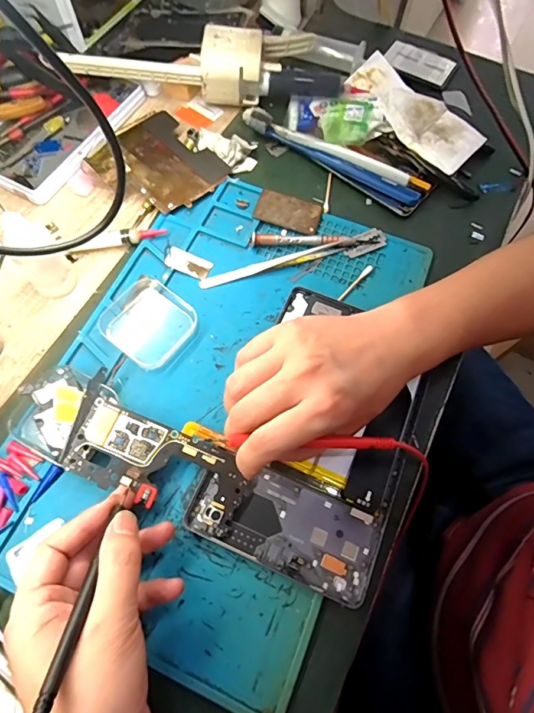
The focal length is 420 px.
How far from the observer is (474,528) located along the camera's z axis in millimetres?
438

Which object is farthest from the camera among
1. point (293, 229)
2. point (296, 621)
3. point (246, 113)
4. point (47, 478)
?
point (246, 113)

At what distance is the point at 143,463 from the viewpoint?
292 millimetres

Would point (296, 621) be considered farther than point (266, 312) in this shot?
No

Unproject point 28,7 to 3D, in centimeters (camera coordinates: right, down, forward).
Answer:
(-25.0, -36.5, 44.3)

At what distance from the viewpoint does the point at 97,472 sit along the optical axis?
289mm

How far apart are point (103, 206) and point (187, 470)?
269 millimetres

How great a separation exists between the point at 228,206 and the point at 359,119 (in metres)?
0.159

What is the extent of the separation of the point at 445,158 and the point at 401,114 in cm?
6.1

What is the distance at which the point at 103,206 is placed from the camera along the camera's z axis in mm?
410

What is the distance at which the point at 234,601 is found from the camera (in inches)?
10.82

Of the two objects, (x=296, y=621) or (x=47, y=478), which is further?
(x=47, y=478)

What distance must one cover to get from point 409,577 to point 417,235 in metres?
0.369

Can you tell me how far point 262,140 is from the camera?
1.441 feet

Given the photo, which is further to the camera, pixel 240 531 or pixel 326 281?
pixel 326 281

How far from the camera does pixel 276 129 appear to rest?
0.435 m

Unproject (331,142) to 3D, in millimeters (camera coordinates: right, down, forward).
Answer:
(64, -213, 422)

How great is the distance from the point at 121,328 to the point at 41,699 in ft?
0.779

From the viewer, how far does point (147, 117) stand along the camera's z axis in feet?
1.424

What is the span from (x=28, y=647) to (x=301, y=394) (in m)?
0.184

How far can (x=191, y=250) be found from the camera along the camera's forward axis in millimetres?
383

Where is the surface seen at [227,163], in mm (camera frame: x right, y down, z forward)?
(-40, -192, 421)

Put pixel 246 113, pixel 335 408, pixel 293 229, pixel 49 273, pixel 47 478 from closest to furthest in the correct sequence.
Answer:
pixel 335 408 < pixel 47 478 < pixel 49 273 < pixel 293 229 < pixel 246 113
